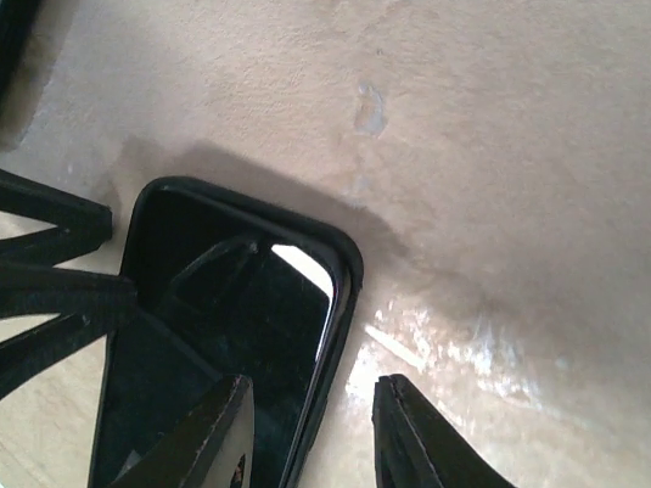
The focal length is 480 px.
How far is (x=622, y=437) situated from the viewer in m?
0.120

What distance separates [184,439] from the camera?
0.067 meters

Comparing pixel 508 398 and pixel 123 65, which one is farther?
pixel 123 65

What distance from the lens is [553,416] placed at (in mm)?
126

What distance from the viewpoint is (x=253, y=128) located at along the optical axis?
0.147 meters

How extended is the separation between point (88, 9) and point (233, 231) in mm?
102

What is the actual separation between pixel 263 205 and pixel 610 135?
93mm

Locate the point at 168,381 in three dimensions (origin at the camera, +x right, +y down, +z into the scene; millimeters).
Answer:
(-52, 46, 157)

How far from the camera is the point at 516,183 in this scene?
0.400ft

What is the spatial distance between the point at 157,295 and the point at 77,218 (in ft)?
0.129

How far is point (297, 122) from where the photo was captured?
14.2cm

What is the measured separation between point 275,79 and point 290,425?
0.339 feet

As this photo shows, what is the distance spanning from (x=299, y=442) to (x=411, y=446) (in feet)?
0.261

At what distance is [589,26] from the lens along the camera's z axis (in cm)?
11.2

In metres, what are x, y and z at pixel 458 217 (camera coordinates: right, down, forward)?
(0.035, -0.007, 0.128)

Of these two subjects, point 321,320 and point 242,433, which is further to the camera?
point 321,320

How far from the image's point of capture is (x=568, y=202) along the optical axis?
0.118 meters

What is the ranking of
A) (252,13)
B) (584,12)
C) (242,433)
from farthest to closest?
(252,13), (584,12), (242,433)

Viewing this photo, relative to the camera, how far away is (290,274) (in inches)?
5.34

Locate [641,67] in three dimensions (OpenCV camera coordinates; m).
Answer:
(0.072, -0.040, 0.109)

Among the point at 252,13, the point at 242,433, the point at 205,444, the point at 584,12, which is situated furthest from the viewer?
the point at 252,13

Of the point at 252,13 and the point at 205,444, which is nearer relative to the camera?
the point at 205,444

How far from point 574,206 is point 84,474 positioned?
0.679ft
